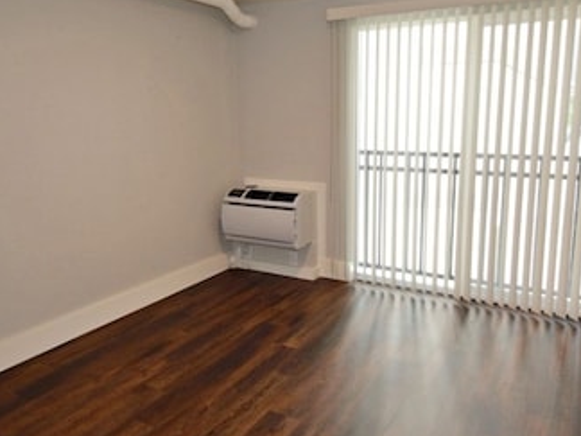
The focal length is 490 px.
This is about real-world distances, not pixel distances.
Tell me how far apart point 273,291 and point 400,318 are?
1.06m

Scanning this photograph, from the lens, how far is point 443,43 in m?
3.42

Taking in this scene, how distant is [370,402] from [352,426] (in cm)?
21

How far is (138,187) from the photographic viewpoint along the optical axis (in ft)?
11.5

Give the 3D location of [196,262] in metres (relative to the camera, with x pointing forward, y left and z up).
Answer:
(4.12, 0.79, -0.37)

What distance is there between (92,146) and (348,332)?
6.66 feet

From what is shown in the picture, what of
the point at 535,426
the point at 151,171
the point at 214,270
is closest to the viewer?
the point at 535,426

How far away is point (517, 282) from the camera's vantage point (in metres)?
3.45

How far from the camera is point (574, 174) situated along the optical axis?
316cm

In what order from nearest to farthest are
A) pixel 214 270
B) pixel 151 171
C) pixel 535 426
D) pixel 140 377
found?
1. pixel 535 426
2. pixel 140 377
3. pixel 151 171
4. pixel 214 270

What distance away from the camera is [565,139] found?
10.3 feet

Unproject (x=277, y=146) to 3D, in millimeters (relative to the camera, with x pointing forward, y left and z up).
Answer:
(4267, 121, 630)

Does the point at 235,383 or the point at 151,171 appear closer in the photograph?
the point at 235,383

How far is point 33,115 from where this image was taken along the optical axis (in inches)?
108

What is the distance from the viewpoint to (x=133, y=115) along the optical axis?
3.39m

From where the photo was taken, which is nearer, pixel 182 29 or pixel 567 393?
pixel 567 393

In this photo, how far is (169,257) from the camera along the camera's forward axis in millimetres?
3838

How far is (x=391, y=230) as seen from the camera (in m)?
3.89

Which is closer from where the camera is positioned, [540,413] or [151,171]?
[540,413]

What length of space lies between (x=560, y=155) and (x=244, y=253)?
8.56 feet

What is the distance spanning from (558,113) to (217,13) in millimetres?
2698

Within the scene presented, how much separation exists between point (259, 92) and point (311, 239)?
136 cm

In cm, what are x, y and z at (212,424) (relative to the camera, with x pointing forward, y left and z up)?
(227, 36, -94)
